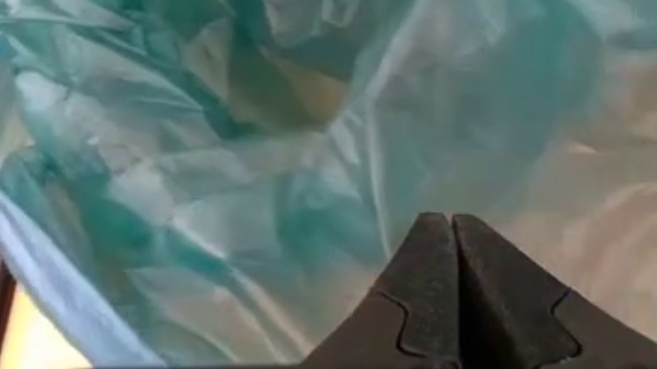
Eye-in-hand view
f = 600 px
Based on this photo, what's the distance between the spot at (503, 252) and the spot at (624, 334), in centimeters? About 2.4 centimeters.
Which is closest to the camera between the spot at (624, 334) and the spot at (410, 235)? The spot at (624, 334).
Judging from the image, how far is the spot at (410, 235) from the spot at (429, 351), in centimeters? About 3.0 centimeters.
